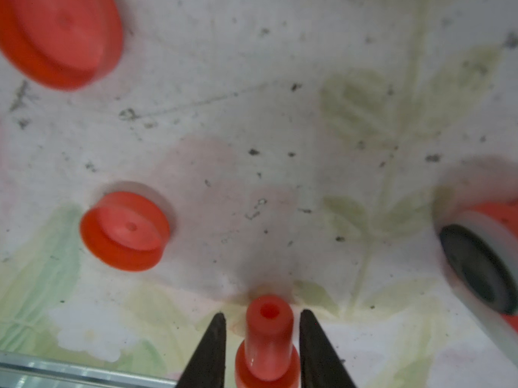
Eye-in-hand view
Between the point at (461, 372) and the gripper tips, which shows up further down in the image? The point at (461, 372).
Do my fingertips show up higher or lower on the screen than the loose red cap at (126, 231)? Lower.
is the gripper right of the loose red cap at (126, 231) Yes.
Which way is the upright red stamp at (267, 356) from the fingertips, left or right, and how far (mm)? right by 2
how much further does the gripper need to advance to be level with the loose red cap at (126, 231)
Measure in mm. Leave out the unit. 8
